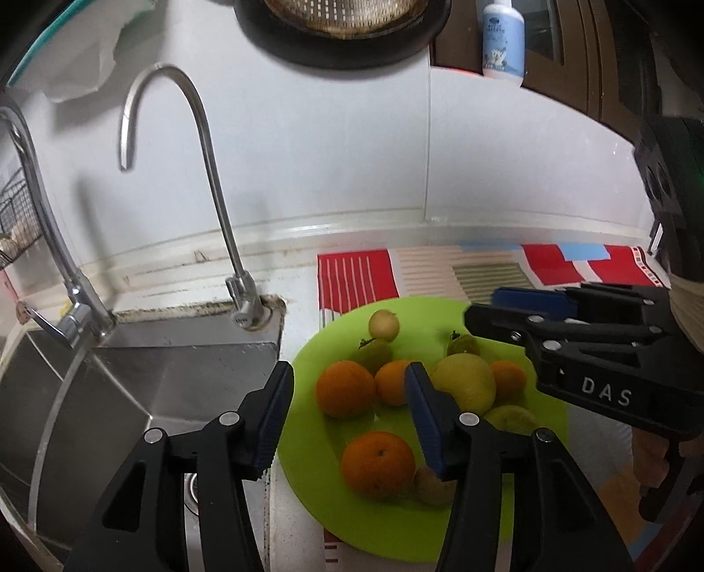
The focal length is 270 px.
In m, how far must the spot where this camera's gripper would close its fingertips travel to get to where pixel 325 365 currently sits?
0.079

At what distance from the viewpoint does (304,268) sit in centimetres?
33.9

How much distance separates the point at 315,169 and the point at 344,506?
0.318 meters

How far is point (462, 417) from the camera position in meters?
0.075

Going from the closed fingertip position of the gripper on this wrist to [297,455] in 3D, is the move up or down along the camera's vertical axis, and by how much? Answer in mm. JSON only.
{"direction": "down", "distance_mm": 63}

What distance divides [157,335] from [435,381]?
0.324m

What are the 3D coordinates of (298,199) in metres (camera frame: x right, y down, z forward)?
(-0.060, -0.121, 0.308)

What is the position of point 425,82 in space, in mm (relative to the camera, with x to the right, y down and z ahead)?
(86, -242, 222)

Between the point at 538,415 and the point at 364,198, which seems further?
the point at 364,198

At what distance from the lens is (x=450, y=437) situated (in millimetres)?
70

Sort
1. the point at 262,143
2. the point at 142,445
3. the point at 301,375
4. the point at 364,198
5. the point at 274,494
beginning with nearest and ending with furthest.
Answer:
the point at 142,445 → the point at 274,494 → the point at 301,375 → the point at 262,143 → the point at 364,198

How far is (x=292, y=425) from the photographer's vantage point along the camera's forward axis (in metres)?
0.163

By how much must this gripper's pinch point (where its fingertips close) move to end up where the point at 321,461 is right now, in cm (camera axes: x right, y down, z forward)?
(-1.7, 6.6, 1.5)

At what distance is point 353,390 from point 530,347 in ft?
0.360

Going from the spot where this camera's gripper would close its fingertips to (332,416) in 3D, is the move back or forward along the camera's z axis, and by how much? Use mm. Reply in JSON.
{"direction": "forward", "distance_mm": 37}

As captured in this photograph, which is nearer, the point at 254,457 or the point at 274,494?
the point at 254,457

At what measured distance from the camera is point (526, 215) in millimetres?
337

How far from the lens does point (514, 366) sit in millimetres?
172

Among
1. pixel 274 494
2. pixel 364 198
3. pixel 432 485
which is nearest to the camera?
pixel 432 485

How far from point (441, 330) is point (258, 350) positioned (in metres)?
0.183

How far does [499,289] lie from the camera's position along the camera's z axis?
0.508ft

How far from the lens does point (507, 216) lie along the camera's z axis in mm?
337

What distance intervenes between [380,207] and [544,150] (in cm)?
26.8

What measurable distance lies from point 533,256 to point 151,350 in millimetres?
534

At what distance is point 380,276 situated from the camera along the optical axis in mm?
308

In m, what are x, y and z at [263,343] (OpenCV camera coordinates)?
(-0.090, 0.047, 0.273)

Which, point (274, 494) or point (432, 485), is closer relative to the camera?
point (432, 485)
